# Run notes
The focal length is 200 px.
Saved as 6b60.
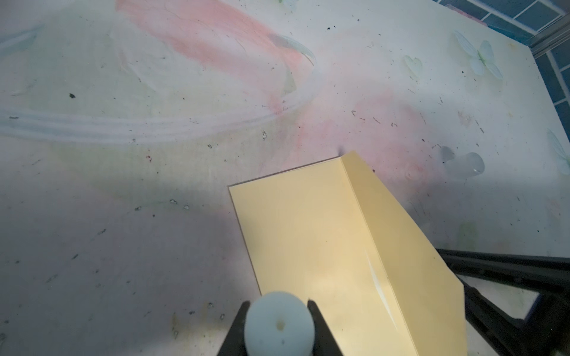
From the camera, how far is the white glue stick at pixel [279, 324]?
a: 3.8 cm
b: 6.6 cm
b
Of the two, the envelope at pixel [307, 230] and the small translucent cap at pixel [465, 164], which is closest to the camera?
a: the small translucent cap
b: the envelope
b
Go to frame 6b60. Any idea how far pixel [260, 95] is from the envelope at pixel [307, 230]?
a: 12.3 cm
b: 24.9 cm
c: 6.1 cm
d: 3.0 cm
a
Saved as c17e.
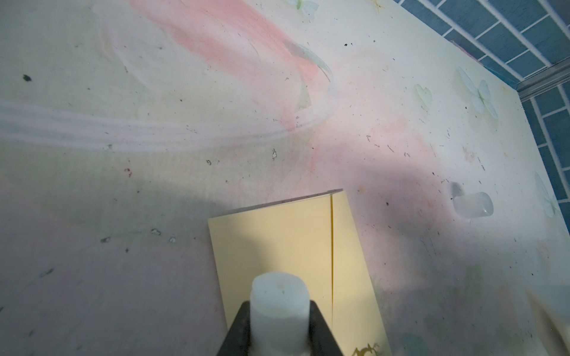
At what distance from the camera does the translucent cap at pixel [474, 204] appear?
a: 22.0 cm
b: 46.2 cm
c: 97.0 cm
a
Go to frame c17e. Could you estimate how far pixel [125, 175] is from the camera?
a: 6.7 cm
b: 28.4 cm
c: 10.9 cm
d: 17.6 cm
c
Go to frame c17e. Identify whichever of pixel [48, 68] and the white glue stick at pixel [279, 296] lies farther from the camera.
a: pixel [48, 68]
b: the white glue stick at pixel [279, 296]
a
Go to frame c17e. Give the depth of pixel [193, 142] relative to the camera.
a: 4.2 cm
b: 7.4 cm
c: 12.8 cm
c
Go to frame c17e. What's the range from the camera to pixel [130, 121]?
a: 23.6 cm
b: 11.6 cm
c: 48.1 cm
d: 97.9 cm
b
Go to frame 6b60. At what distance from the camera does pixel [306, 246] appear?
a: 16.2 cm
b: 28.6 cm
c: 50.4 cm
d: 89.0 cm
a
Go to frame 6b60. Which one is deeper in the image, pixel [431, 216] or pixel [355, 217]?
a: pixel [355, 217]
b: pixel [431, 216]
b
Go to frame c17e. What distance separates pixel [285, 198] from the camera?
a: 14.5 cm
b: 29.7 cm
a
